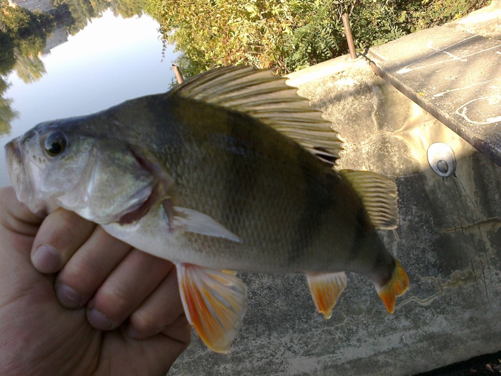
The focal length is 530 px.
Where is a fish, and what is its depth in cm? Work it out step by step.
Pixel: (218, 191)
Edges: (11, 141), (399, 263)
Span in pixels = √((399 − 11)² + (263 − 141)²) = 407 px
True span ≈ 21.0 cm
Depth = focal length × true span / span in pixels = 530 × 21.0 / 407 = 27.3 cm
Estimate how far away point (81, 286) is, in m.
0.278
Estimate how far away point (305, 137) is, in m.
0.288
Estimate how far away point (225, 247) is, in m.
0.270
